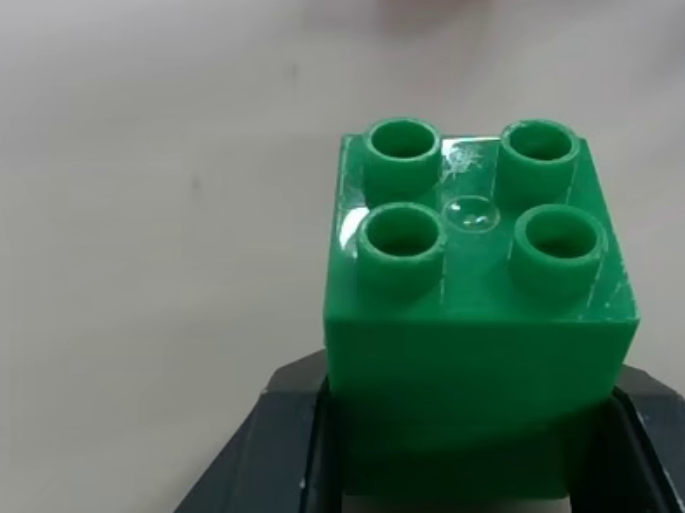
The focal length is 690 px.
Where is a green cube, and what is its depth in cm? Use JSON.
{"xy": [480, 311], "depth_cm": 7.1}
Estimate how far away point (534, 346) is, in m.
0.073
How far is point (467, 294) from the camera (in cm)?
7.3
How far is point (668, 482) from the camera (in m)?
0.066
